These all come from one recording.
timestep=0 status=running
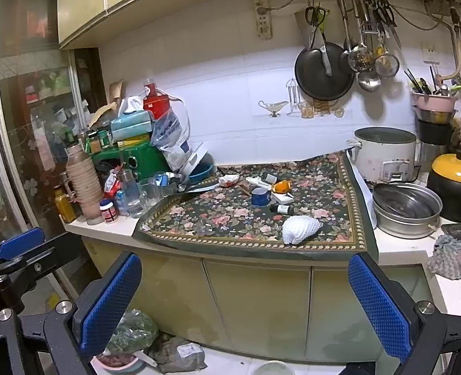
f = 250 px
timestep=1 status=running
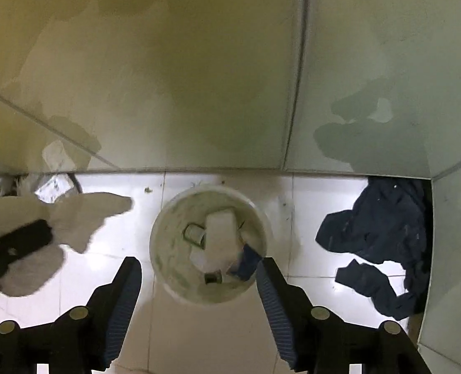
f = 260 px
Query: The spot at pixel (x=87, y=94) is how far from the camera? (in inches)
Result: 9.5 inches
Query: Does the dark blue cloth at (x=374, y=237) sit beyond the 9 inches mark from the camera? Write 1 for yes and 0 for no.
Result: 1
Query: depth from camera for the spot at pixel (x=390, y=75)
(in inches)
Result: 7.2 inches
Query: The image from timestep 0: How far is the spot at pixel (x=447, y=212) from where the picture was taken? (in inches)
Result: 19.6 inches
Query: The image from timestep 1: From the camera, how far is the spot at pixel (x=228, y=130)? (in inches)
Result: 13.2 inches
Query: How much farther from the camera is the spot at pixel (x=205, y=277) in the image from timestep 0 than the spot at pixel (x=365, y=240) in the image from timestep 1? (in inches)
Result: 11.5 inches
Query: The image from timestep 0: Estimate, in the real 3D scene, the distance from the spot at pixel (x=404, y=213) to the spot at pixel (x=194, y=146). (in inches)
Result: 37.3 inches
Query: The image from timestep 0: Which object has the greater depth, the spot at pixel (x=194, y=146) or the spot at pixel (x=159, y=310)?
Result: the spot at pixel (x=194, y=146)
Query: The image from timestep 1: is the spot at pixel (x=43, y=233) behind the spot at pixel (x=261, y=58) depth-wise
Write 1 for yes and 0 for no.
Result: 0
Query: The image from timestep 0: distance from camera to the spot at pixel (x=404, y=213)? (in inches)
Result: 21.1 inches
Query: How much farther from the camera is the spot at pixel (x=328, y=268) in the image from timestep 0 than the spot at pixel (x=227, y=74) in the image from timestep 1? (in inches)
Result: 14.2 inches
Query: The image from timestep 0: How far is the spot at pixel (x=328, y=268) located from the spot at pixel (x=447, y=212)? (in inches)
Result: 15.7 inches
